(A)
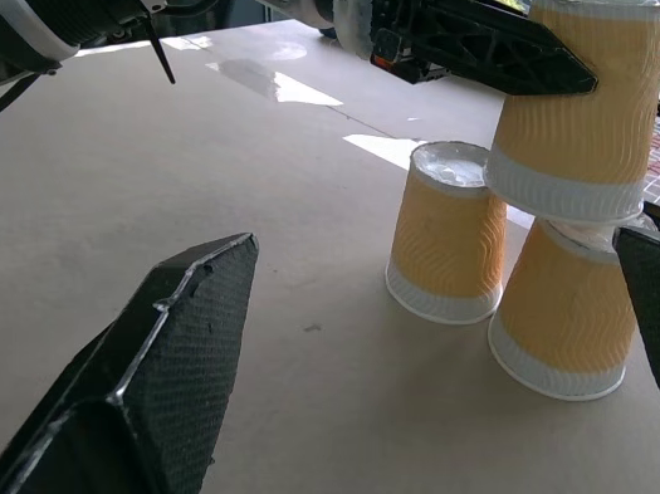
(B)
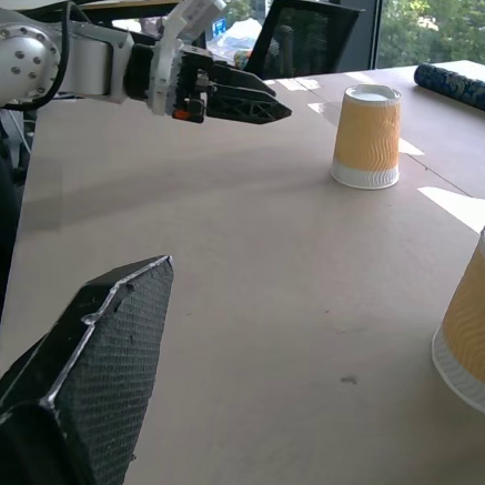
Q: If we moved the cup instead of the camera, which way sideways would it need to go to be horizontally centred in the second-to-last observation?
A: left
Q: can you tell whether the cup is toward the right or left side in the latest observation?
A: right
